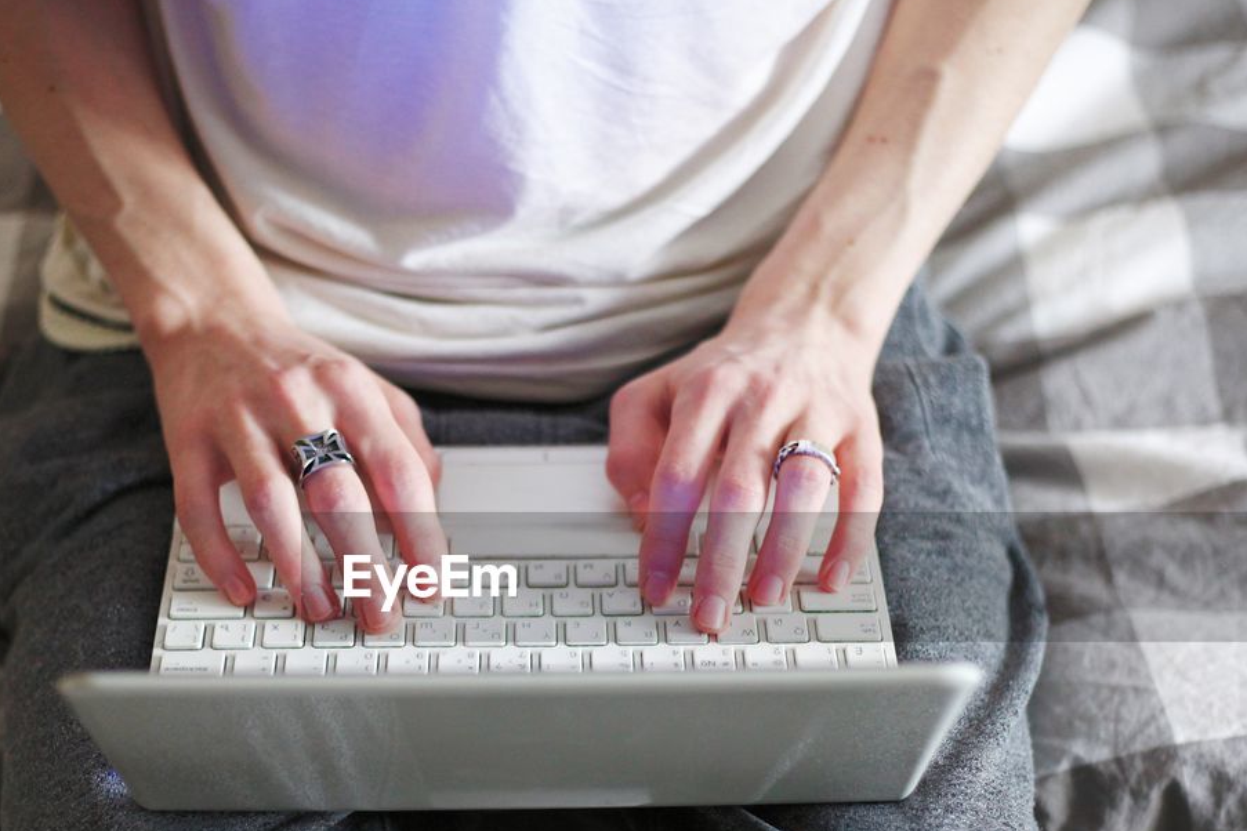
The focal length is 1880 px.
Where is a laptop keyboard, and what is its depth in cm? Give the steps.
Position in the image: (517, 628)
Edge pixels: (156, 628), (888, 628)
Span in pixels = 888 − 156 = 732 px
Real span ≈ 26.2 cm
Depth = focal length × real span / span in pixels = 1880 × 26.2 / 732 = 67.3 cm
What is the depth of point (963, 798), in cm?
68.2
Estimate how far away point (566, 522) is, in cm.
71.5
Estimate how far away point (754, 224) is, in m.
0.801
